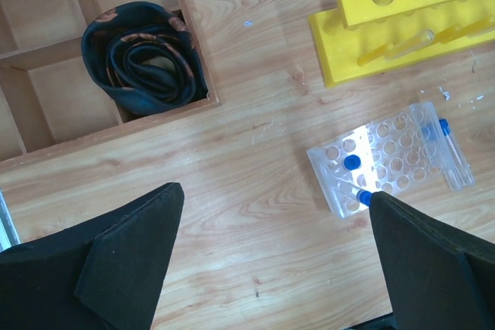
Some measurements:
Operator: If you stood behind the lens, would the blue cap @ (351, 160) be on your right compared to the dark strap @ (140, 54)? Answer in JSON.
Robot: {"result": "yes"}
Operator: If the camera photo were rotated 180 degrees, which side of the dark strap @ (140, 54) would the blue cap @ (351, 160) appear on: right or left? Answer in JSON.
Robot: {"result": "left"}
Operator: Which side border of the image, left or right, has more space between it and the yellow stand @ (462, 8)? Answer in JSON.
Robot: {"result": "left"}
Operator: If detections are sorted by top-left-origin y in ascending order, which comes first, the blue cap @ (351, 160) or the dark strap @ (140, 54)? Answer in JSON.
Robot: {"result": "the dark strap"}
